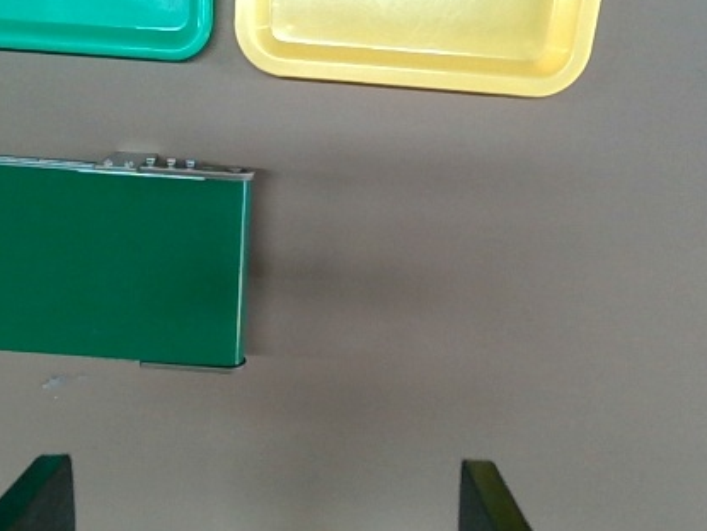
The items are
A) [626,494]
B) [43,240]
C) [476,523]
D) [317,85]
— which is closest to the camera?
[476,523]

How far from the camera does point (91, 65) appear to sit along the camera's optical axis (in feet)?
1.655

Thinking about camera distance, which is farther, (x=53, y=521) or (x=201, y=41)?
(x=201, y=41)

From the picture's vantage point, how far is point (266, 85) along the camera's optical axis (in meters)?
0.516

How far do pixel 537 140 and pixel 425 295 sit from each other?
0.160 metres

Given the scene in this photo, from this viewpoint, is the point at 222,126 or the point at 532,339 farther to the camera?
the point at 532,339

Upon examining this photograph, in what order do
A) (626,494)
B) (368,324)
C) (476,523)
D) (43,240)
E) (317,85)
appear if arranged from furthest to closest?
(626,494), (368,324), (317,85), (43,240), (476,523)

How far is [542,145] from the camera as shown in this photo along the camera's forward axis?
0.541 m

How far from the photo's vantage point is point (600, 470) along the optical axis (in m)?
0.648

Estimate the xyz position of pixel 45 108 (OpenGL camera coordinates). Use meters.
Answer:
(-0.250, 0.128, -0.514)

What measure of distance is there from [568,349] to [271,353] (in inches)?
10.45

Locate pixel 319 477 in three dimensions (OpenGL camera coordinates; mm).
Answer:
(-34, -203, -640)

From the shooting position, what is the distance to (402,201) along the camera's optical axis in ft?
1.811

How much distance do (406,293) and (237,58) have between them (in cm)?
24.2

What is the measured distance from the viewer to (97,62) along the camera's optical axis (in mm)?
504

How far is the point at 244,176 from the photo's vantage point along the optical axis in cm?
47.2

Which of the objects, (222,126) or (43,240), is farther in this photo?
(222,126)

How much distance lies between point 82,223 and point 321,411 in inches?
10.86

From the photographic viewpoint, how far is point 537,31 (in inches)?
19.97

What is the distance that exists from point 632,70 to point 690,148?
84 millimetres

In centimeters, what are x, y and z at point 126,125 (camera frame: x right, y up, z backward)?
(-18.4, 11.4, -52.1)

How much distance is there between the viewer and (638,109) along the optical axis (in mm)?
534

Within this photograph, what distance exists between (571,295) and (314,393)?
0.803 ft
